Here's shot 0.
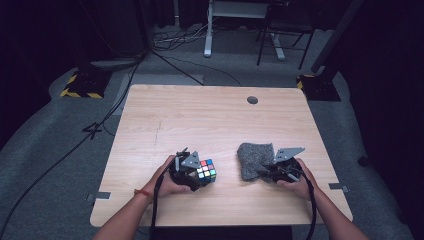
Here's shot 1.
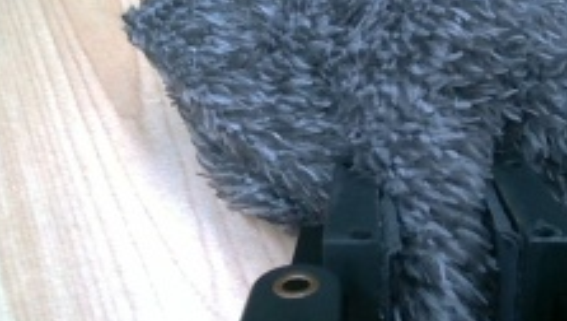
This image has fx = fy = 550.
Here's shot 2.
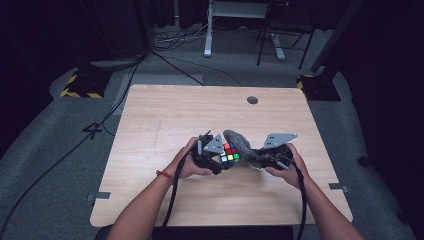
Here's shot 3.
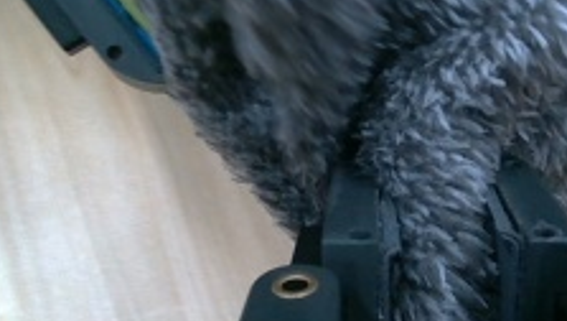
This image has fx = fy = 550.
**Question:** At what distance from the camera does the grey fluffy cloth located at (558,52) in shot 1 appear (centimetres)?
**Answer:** 8.9 cm.

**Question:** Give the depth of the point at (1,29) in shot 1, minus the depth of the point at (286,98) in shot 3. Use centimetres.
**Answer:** 8.6 cm.

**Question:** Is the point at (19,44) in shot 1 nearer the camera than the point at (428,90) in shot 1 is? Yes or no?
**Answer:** No.

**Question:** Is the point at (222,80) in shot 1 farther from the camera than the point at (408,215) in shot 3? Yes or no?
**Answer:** Yes.

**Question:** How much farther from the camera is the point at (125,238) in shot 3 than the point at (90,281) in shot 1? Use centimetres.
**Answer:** 7.7 cm.

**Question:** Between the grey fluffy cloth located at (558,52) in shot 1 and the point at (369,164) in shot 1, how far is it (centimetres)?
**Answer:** 3.8 cm.

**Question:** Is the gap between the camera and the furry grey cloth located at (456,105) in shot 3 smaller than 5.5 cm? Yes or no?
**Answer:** No.

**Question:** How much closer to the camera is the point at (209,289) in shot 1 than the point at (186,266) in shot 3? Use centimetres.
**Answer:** 7.7 cm.

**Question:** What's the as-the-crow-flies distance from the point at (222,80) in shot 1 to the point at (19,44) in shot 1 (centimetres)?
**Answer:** 8.7 cm.

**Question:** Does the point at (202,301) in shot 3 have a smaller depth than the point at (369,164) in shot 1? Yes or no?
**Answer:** No.

